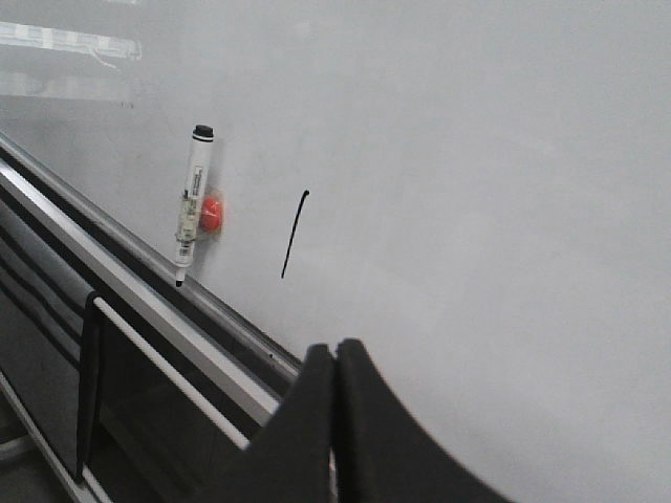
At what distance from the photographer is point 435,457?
7.0 cm

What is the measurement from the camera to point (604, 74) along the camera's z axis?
0.720ft

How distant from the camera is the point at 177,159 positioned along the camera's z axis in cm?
43.6

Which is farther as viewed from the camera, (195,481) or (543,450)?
(195,481)

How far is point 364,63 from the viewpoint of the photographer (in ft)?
0.978

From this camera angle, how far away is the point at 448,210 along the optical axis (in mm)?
276

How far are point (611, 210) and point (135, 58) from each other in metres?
0.405

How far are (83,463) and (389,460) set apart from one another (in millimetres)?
763

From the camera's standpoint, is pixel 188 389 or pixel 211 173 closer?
pixel 211 173

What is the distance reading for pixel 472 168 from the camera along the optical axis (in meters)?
0.264

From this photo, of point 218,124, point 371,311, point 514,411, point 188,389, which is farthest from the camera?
point 188,389

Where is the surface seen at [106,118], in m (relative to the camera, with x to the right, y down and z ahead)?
(-0.228, -0.119, 0.505)

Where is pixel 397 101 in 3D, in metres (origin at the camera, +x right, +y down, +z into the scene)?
(0.032, -0.078, 0.287)

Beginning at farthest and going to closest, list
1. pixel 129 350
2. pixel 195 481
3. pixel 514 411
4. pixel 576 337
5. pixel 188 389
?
1. pixel 129 350
2. pixel 195 481
3. pixel 188 389
4. pixel 514 411
5. pixel 576 337

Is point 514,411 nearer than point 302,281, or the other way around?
point 514,411

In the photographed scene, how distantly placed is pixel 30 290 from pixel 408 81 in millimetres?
632

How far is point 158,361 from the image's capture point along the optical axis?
51.3 centimetres

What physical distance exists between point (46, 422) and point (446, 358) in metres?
0.691

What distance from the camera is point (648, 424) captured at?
0.228m

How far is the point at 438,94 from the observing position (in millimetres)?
270

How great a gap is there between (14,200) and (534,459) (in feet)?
2.369

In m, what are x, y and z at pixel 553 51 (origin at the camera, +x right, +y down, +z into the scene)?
(0.095, -0.084, 0.231)

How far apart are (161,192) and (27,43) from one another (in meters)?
0.310
